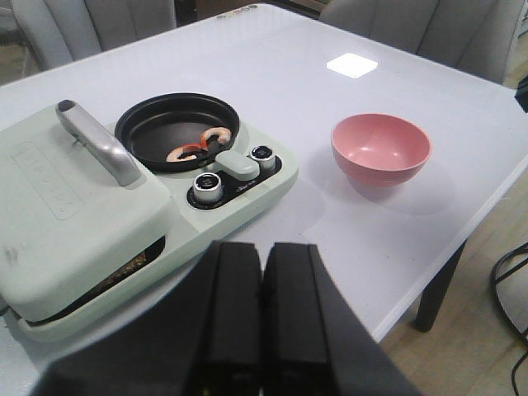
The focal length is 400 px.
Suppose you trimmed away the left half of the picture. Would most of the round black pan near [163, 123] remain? No.
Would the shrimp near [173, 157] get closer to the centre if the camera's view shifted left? Yes.
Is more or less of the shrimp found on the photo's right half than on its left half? Less.
